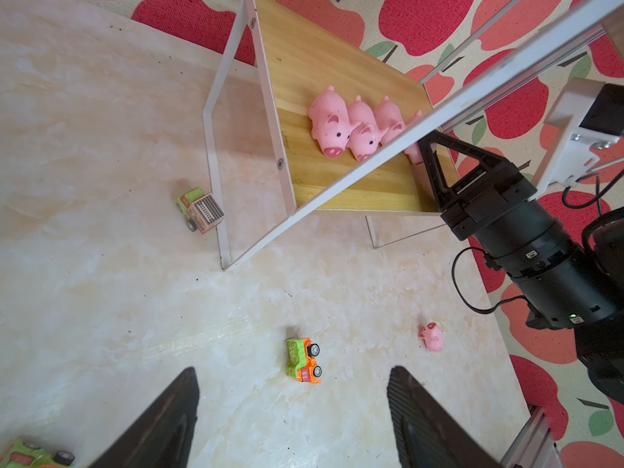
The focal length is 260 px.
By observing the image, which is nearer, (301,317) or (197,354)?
(197,354)

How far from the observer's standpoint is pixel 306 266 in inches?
14.79

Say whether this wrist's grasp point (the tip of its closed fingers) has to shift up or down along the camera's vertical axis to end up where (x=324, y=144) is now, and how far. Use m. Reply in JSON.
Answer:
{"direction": "up", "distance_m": 0.114}

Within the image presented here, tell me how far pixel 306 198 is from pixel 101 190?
216 millimetres

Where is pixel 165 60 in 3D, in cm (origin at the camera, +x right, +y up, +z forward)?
(-19.6, 21.7, 33.3)

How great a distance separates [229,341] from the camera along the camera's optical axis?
28.3cm

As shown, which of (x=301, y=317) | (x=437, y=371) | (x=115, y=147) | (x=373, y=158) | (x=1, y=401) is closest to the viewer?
(x=373, y=158)

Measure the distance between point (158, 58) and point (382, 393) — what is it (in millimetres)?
533

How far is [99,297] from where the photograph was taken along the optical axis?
224 millimetres

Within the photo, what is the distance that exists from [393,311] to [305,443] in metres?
0.238

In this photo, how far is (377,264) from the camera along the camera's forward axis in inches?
18.68

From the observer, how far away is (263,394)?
11.39 inches

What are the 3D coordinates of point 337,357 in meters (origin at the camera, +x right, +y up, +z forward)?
(0.034, -0.157, 0.364)

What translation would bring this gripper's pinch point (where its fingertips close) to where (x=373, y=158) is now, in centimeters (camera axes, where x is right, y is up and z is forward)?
(3.7, 8.4, 3.5)

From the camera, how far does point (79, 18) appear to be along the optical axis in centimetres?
28.1

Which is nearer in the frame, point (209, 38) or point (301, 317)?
point (301, 317)

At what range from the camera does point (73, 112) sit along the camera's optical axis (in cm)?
25.1

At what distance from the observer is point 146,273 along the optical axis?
9.93 inches

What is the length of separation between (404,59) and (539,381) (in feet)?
2.559

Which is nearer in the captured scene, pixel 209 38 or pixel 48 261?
pixel 48 261

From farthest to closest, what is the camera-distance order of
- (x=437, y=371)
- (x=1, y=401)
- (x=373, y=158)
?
(x=437, y=371) > (x=1, y=401) > (x=373, y=158)

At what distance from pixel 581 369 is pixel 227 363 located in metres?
0.788

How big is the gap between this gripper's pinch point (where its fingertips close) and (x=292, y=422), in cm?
25.5

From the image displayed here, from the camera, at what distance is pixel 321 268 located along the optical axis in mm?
392

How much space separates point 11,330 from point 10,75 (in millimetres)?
222

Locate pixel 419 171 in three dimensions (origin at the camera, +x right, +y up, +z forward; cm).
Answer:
(12.3, 6.8, 31.0)

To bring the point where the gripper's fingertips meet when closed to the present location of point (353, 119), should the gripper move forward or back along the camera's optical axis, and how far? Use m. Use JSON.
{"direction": "forward", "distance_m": 0.124}
